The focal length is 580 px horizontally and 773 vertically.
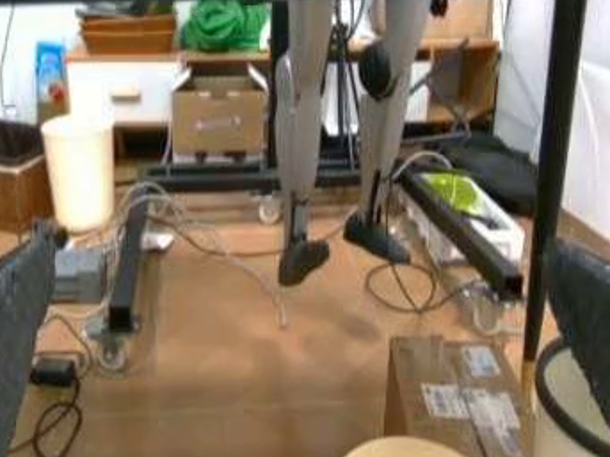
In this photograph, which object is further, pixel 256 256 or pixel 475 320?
pixel 256 256

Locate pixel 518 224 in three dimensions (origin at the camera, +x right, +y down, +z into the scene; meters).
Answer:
(0.715, -0.007, 2.044)

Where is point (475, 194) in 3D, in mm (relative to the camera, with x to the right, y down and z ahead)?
(576, -84, 2051)

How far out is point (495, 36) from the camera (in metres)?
2.53

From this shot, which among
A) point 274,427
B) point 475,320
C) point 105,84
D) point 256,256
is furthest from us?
point 105,84

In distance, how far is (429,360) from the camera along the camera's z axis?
105.5 cm

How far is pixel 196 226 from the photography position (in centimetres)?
199.0

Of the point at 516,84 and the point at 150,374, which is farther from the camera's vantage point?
the point at 516,84

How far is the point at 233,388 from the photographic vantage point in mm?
1319

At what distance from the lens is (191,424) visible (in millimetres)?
1214

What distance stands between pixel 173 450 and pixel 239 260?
0.72 m

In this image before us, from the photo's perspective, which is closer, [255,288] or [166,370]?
[166,370]

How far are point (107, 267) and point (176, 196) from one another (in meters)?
0.49

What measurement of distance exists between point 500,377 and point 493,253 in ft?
1.90

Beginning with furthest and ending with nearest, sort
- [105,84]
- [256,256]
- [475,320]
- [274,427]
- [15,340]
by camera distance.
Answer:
1. [105,84]
2. [256,256]
3. [475,320]
4. [274,427]
5. [15,340]

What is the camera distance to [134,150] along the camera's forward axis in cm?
243.8

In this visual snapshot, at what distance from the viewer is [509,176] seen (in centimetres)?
218.8

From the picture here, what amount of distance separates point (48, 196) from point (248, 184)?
0.72 m

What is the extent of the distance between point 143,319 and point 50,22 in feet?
4.67

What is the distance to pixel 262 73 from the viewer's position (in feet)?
7.65

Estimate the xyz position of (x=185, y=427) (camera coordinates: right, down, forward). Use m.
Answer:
(-0.255, 0.319, 1.199)

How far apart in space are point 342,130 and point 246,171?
481 mm

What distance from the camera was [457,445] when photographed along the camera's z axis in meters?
0.88
